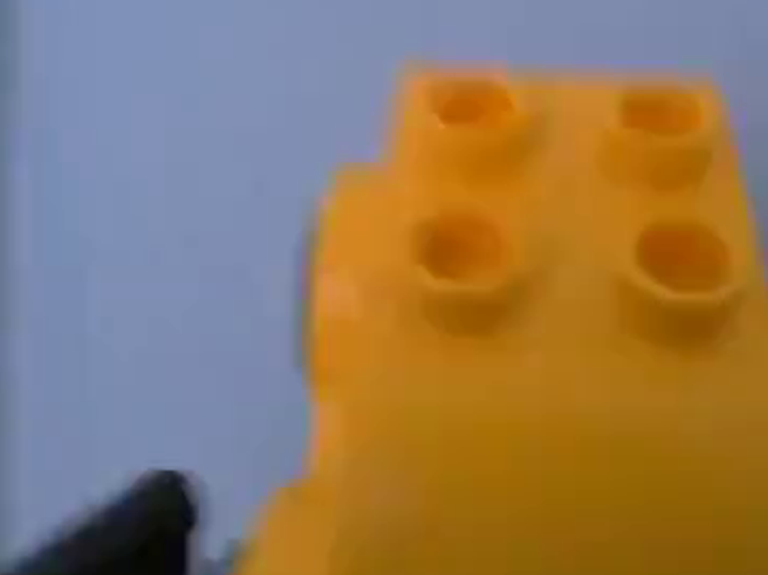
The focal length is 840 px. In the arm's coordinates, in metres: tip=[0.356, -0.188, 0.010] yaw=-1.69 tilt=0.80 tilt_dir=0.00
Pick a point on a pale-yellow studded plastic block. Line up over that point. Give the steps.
Pale-yellow studded plastic block: at (546, 501)
Going straight down, the gripper lands at: (515, 514)
Gap right in the picture ≈ 0.007 m
Gap up in the picture ≈ 0.001 m
Picture right, in the arm's axes = (cos(yaw), sin(yaw)) = (cos(-1.69), sin(-1.69)) = (-0.119, -0.993)
Picture up, in the arm's axes = (-sin(yaw), cos(yaw)) = (0.993, -0.119)
Move = gap right × picture right + gap up × picture up = 0.007 × (-0.119, -0.993) + 0.001 × (0.993, -0.119) = (0.000, -0.007) m
Target = tip + move = (0.356, -0.188) + (0.000, -0.007) = (0.356, -0.195) m
Distance to move = √(0.000² + (-0.007)²) = 0.007 m
Lined up to begin with (within 0.02 m)? 0.007 < 0.02, so yes
